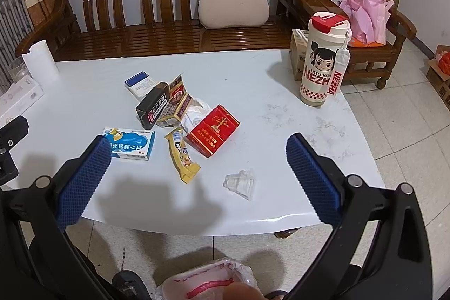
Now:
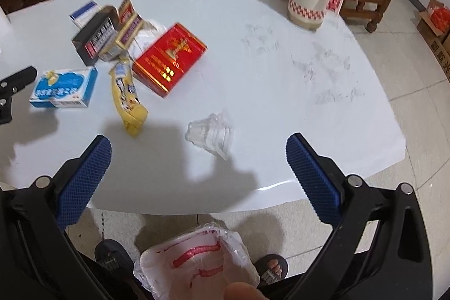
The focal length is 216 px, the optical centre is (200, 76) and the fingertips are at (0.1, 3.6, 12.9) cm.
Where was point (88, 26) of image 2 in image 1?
[148, 98]
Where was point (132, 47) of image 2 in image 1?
[184, 119]
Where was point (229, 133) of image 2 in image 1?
[253, 183]
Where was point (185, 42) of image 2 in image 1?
[224, 120]
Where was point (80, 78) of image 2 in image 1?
[143, 139]
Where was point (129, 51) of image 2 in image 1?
[182, 122]
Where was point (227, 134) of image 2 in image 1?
[251, 183]
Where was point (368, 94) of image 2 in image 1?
[356, 155]
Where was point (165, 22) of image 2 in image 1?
[206, 99]
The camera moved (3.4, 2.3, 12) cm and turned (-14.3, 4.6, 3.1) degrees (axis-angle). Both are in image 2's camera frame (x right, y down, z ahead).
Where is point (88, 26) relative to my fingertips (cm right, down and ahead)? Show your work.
In image 1: (148, 98)
Lens distortion: too large to triangulate
Depth ≈ 29.5 cm
Right of the camera ≈ -17.2 cm
Down from the camera ≈ -7.7 cm
Offset = (right, down, depth) - fingertips = (-17.2, -7.7, 29.5) - (0.1, 3.6, 12.9) = (-17.3, -11.3, 16.6) cm
Is that point where the fingertips would close? no
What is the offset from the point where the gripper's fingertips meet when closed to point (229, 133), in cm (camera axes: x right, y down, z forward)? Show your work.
In image 1: (253, 183)
Lens distortion: too large to triangulate
Depth ≈ 23.3 cm
Right of the camera ≈ 3.3 cm
Down from the camera ≈ 6.3 cm
Offset = (right, down, depth) - fingertips = (3.3, 6.3, 23.3) - (0.1, 3.6, 12.9) = (3.2, 2.7, 10.4) cm
Is that point where the fingertips would close? no
